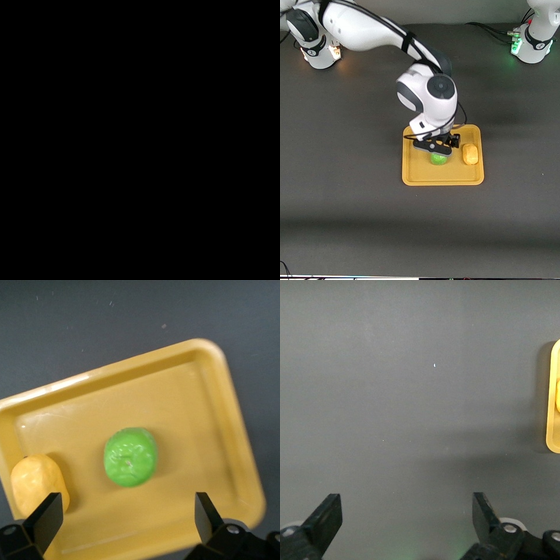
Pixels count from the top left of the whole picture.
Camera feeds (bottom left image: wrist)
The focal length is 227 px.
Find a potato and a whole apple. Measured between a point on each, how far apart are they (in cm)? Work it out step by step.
Potato: pixel (39, 482), depth: about 26.7 cm
Whole apple: pixel (130, 456), depth: about 26.4 cm
Gap across the image: about 11.3 cm
Depth gap = 26.7 - 26.4 = 0.3 cm
Straight-line distance = sqrt(gap across the image^2 + depth gap^2) = sqrt(11.3^2 + 0.3^2) = 11.3 cm
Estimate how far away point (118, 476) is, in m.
0.265
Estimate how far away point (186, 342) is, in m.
0.294
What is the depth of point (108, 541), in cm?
32.6
